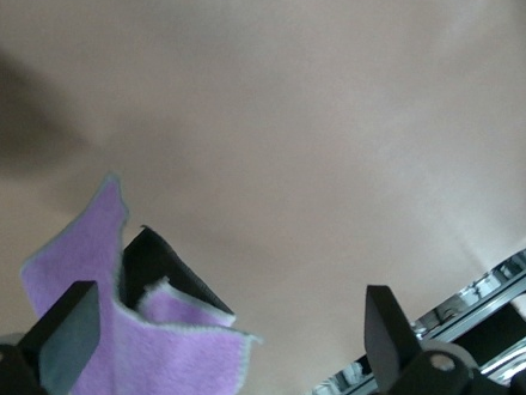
shift to point the gripper at the cloth at (x=169, y=358)	1.4 in to the left and 2.0 in down
forward TCP travel left to the cloth at (x=169, y=358)	2.2 in
